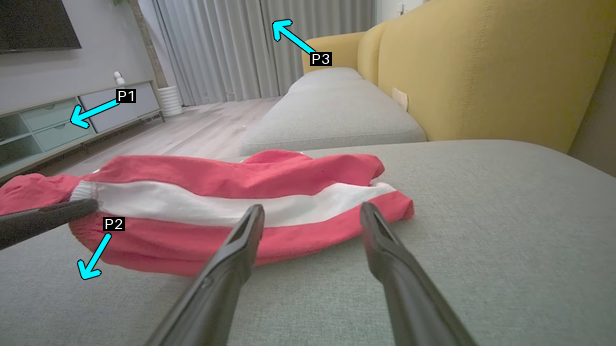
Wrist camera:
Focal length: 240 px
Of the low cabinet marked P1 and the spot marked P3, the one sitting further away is the spot marked P3.
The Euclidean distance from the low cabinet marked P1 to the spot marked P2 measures 2.44m.
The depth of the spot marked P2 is 0.24m.
